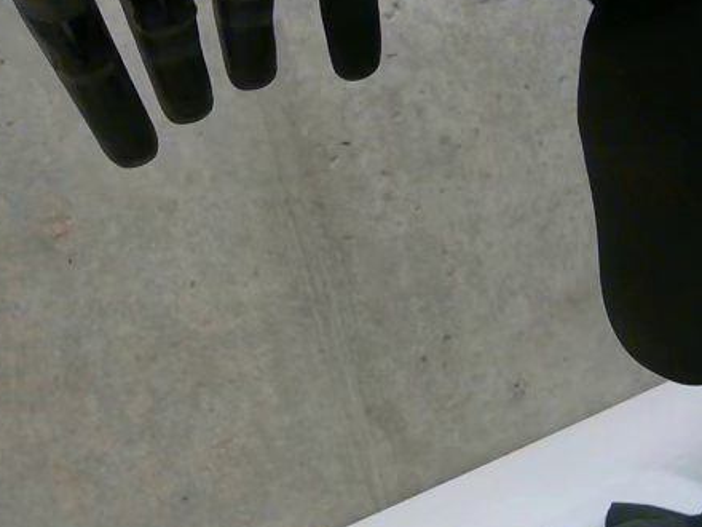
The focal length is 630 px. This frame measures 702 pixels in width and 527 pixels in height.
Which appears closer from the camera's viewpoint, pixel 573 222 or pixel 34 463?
pixel 34 463

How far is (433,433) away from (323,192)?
0.318m

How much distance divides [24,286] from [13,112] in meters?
0.173

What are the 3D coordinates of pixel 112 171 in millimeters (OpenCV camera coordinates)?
(-247, -95, 653)

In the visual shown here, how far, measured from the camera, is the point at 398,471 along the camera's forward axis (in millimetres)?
739

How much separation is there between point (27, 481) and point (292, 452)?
10.55 inches

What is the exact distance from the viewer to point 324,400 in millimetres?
714

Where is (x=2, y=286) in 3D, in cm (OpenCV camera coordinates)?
(-34.2, 2.3, 61.6)

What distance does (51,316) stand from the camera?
628 millimetres

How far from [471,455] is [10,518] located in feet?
1.672

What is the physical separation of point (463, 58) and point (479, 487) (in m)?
0.521

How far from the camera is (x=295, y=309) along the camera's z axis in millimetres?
708

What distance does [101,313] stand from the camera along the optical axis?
643mm

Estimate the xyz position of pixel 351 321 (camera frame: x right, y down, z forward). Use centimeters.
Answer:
(0.1, 6.8, 72.8)

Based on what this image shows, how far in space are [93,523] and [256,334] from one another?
0.823ft

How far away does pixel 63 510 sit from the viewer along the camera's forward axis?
62.4 centimetres

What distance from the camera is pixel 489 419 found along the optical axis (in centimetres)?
78.0

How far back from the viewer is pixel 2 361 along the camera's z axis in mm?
613

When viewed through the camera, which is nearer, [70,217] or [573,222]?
[70,217]

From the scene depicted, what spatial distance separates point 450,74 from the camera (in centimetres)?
78.0
